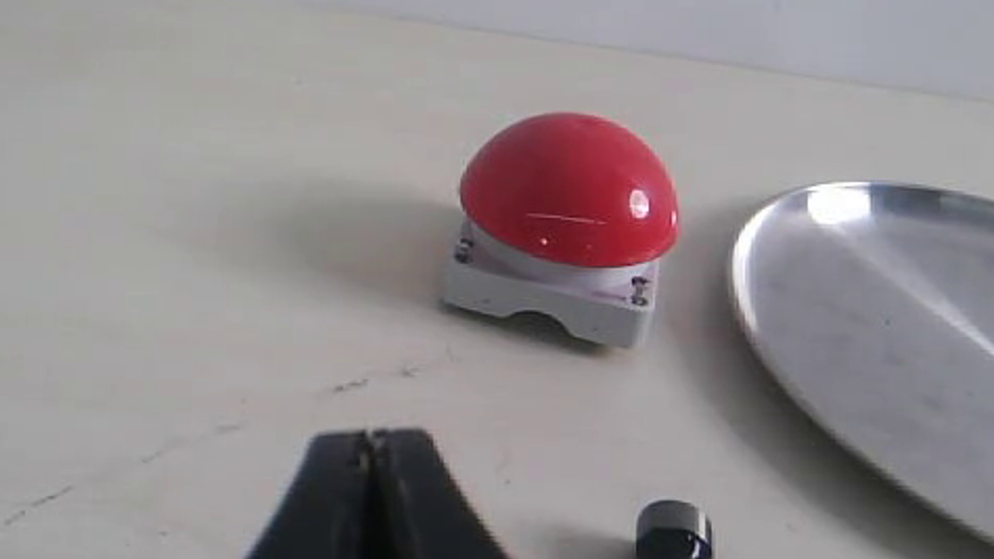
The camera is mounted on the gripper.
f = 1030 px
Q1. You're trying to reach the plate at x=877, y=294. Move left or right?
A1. right

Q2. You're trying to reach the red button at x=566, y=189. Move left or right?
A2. right

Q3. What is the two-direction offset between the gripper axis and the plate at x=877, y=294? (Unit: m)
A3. 0.241 meters right; 0.125 meters down

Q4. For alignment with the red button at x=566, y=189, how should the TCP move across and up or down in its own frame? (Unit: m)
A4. 0.082 meters right; 0.056 meters down

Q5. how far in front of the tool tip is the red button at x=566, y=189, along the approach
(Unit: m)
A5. roughly 0.289 meters

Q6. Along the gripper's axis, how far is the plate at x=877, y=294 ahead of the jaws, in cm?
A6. roughly 34.2 centimeters

